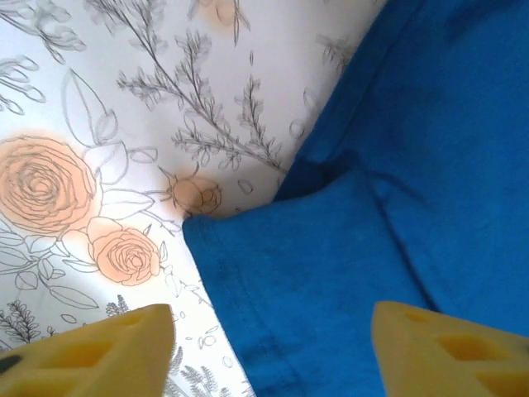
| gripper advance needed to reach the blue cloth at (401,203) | 57 millimeters. |
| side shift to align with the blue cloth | Right by 57 millimeters. |
